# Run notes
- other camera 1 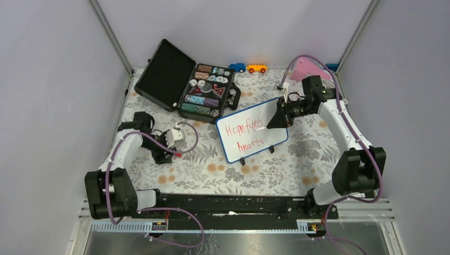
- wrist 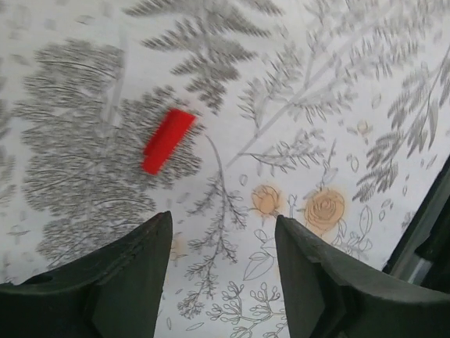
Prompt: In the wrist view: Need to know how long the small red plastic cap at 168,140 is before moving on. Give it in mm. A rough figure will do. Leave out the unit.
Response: 41

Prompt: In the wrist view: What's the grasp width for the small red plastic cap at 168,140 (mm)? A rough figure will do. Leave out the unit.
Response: 15

